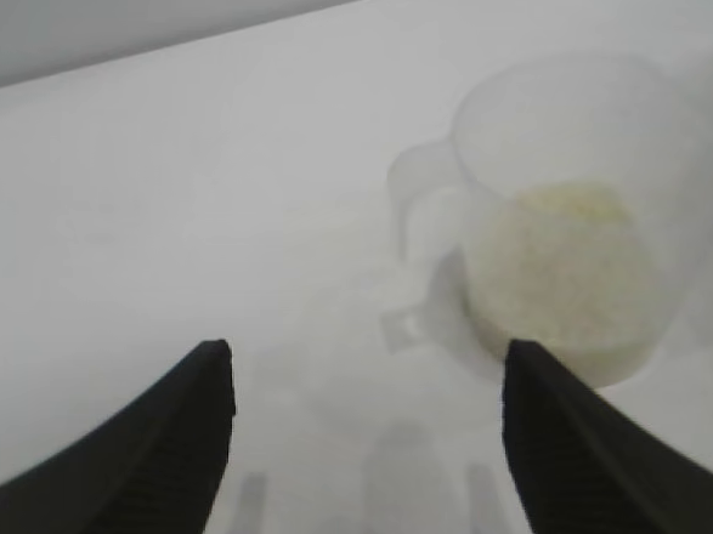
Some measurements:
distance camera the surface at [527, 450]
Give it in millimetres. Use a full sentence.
The surface at [527, 450] appears at a camera distance of 109 millimetres.
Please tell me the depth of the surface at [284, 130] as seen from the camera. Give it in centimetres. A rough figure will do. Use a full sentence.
The depth of the surface at [284, 130] is 30 centimetres.
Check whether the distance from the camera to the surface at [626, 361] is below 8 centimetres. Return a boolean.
false
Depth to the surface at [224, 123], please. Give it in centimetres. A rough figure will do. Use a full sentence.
The surface at [224, 123] is at a depth of 31 centimetres.
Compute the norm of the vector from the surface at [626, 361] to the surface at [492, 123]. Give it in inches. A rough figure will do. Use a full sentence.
The distance of the surface at [626, 361] from the surface at [492, 123] is about 4 inches.
